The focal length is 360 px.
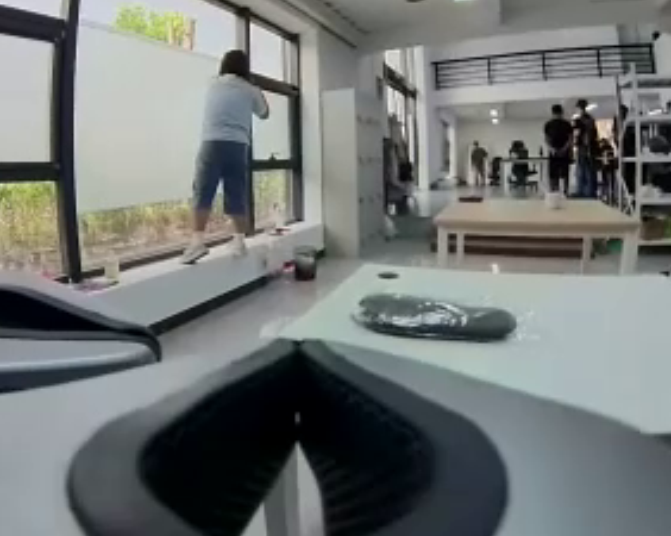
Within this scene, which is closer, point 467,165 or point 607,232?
point 607,232

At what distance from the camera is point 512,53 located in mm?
4644

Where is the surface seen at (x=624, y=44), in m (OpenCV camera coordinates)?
(4.470, -2.977, 3.909)

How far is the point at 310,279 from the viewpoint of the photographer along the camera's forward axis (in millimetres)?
3400

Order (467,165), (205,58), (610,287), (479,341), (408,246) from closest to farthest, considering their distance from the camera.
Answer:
(479,341) < (610,287) < (205,58) < (408,246) < (467,165)

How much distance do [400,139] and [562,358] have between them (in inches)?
201.18

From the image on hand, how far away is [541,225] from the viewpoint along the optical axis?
1649 mm

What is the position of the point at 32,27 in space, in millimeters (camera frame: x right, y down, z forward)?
(-1762, -1277, 1314)

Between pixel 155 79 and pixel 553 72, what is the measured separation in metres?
5.462

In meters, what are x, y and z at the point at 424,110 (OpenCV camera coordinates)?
(1.440, -2.371, 5.134)

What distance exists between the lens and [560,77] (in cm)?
446.9

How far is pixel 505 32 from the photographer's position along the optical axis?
12.103 ft

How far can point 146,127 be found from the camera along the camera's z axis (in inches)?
87.69

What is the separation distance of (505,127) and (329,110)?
11.000 ft

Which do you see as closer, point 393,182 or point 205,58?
point 205,58

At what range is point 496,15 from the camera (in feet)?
11.019

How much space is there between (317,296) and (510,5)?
13.473ft

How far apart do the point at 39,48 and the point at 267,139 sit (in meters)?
2.364

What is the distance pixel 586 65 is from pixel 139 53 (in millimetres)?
5909

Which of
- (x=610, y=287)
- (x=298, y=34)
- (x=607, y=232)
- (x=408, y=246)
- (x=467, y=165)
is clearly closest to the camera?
(x=610, y=287)

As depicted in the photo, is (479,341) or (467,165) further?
(467,165)

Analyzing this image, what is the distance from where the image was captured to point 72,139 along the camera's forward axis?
1716 mm

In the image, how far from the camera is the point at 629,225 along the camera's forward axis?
1472 millimetres
